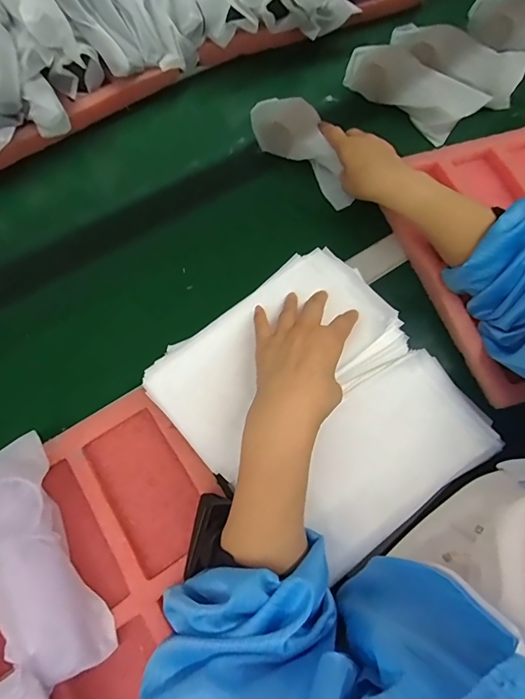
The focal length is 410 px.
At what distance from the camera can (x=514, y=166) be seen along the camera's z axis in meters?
0.533

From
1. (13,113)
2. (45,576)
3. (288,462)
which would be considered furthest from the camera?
(13,113)

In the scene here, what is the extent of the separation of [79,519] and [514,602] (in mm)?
343

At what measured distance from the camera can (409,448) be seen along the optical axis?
1.348 ft

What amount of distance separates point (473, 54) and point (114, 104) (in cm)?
52.2

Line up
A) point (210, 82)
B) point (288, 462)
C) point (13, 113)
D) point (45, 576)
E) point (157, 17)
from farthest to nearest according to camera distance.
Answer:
point (210, 82) → point (157, 17) → point (13, 113) → point (45, 576) → point (288, 462)

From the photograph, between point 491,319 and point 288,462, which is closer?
point 288,462

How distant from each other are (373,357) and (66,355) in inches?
15.27

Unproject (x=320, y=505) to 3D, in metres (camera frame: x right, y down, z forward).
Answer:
(0.052, 0.140, 0.373)

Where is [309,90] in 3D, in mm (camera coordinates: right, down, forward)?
(81, -450, 689)

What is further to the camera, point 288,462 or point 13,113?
point 13,113

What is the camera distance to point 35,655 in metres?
0.315

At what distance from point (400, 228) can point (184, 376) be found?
1.074 feet

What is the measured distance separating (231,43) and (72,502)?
671 millimetres

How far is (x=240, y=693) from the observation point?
0.797ft

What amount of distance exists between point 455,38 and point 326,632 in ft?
2.439

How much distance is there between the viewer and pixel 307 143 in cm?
52.3

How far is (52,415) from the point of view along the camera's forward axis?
1.687 ft

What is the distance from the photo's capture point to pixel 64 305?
532 mm

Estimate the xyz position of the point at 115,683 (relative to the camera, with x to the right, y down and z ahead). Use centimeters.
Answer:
(-12.2, 27.4, 34.4)

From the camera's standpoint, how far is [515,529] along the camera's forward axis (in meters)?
0.246

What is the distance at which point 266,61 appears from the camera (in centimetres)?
65.3

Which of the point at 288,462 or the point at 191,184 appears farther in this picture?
the point at 191,184
